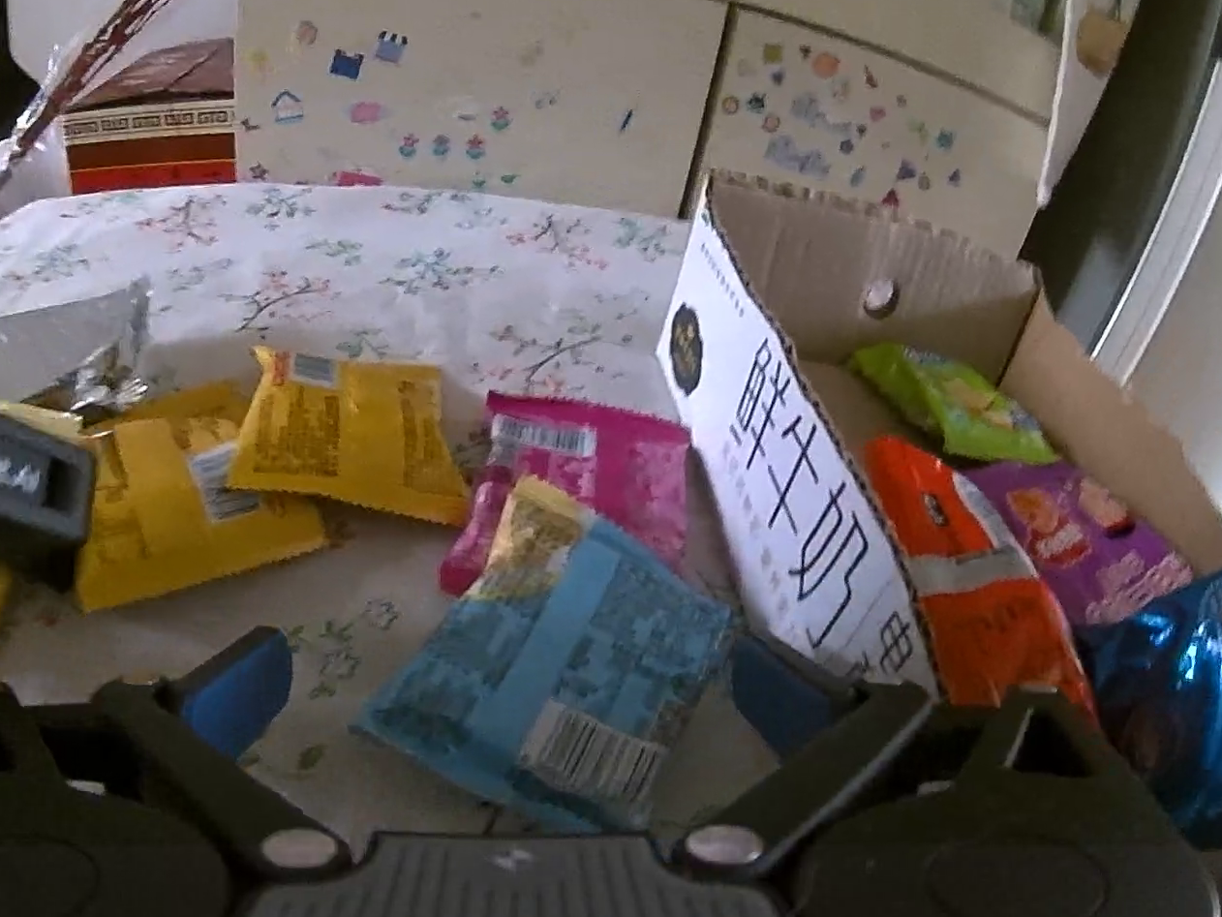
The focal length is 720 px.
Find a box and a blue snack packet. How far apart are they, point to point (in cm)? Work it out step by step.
Box: at (791, 280), depth ≈ 27.1 cm
Blue snack packet: at (555, 691), depth ≈ 15.4 cm
Gap in the image plane ≈ 16.3 cm
Depth gap = 27.1 − 15.4 = 11.7 cm
Straight-line distance = √(gap in the image plane² + depth gap²) = √(16.3² + 11.7²) = 20.1 cm
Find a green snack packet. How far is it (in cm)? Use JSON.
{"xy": [936, 394], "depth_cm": 24.5}
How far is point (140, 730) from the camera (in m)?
0.073
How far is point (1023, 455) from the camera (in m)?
0.232
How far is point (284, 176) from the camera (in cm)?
38.1
